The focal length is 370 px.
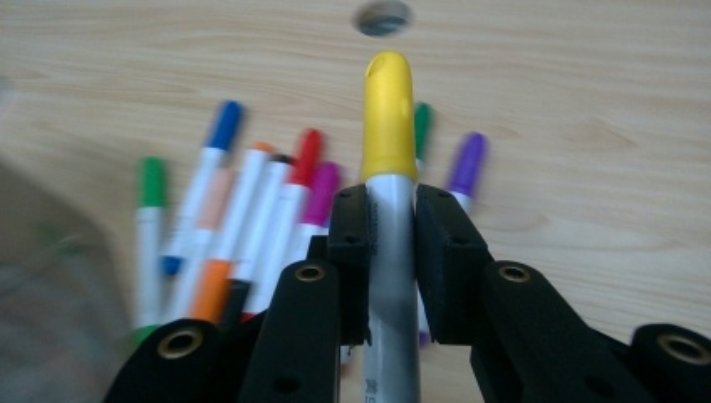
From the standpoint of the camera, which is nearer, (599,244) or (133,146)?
(599,244)

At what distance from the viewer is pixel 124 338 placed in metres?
0.221

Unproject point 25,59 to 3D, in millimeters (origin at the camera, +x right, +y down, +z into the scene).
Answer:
(-344, -148, 379)

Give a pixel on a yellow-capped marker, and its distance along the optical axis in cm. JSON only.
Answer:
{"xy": [389, 118], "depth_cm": 12.3}

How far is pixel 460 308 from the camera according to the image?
3.01 inches

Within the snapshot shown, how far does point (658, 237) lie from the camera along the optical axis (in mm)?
196

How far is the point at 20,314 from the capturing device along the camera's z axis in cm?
24.0

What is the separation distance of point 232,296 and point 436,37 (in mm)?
246

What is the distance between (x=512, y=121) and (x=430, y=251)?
19.5 centimetres

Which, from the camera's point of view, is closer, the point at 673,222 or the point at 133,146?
the point at 673,222

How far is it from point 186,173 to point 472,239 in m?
0.248

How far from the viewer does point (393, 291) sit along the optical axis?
3.58 inches

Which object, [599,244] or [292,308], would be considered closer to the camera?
[292,308]

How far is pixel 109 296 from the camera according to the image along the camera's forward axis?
0.236 meters

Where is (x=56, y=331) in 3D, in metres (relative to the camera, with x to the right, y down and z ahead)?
(-0.190, 0.083, 0.231)

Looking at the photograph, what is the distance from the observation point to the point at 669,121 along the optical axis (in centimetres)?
22.5

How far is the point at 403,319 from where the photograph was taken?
89 mm

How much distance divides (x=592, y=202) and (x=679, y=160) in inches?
2.30
